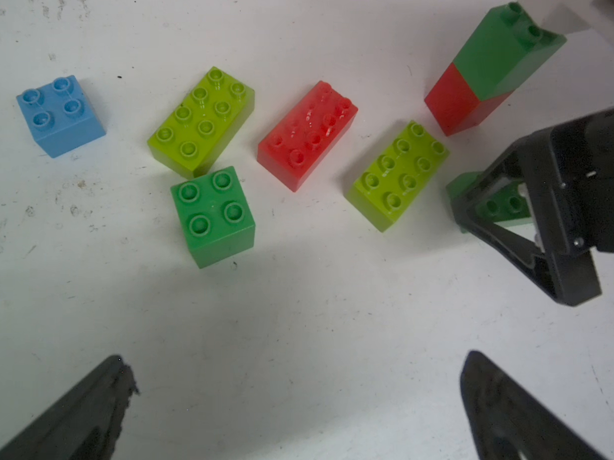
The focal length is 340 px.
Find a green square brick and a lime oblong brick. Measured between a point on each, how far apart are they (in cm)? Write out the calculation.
Green square brick: at (213, 211), depth ~ 15.6 cm
Lime oblong brick: at (193, 136), depth ~ 19.2 cm
Gap in the image plane ~ 4.2 cm
Depth gap = 19.2 - 15.6 = 3.6 cm
Total distance = sqrt(gap in the image plane**2 + depth gap**2) = sqrt(4.2**2 + 3.6**2) = 5.5 cm
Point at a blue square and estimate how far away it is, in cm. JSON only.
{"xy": [64, 124], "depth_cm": 18.3}
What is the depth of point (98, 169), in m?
0.196
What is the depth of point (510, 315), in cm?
19.7
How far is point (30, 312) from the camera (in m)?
0.164
